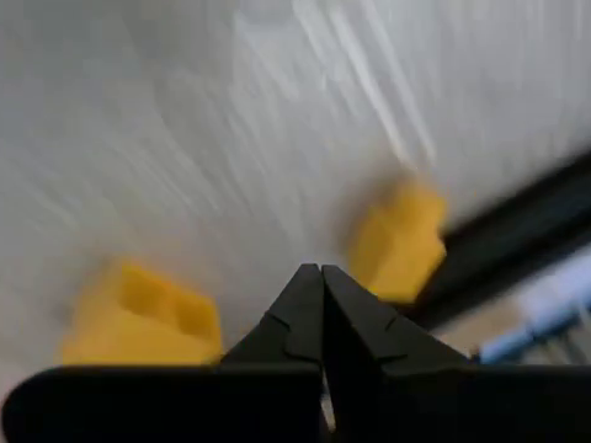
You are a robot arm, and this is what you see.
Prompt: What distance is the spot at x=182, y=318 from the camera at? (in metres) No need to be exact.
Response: roughly 0.19 metres

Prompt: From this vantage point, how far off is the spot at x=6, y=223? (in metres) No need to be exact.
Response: roughly 0.16 metres

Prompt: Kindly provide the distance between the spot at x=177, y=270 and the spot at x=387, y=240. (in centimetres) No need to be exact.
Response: roughly 11 centimetres

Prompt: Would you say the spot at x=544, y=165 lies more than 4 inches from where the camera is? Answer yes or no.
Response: yes

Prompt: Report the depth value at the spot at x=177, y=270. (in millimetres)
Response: roughly 201 millimetres

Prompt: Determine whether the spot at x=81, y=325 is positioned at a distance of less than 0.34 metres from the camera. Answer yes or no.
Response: yes

